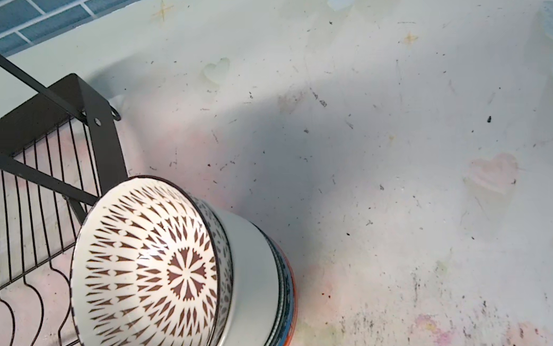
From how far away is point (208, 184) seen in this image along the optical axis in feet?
1.226

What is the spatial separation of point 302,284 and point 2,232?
0.382m

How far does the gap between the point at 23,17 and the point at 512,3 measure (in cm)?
63.7

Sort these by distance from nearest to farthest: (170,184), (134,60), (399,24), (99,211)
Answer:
(170,184) → (99,211) → (399,24) → (134,60)

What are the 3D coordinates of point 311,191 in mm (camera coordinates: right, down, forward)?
(33, 18, 341)

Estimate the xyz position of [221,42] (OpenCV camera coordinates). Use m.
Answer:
(-0.067, -0.145, 0.436)

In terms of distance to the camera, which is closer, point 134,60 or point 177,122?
point 177,122

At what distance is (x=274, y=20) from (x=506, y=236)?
31.2 cm

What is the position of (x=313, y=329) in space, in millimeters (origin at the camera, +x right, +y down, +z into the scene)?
(31, 124, 299)

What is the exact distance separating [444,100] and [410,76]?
0.039 metres

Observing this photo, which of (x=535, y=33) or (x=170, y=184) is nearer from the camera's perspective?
(x=170, y=184)

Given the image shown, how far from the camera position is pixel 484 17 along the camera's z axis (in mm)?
357

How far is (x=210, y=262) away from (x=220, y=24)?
313 millimetres

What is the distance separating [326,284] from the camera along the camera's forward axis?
30.9cm

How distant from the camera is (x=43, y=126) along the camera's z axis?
0.422 m

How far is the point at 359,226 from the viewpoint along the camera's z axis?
1.045 ft

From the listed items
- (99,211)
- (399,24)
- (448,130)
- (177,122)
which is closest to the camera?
(99,211)

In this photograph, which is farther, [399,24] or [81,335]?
[399,24]

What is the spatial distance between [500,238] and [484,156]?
0.066 metres

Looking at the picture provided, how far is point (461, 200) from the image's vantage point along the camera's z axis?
1.002ft

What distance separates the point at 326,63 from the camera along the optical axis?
38.6cm

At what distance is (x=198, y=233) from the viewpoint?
0.234 m

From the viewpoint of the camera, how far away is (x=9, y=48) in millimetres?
581
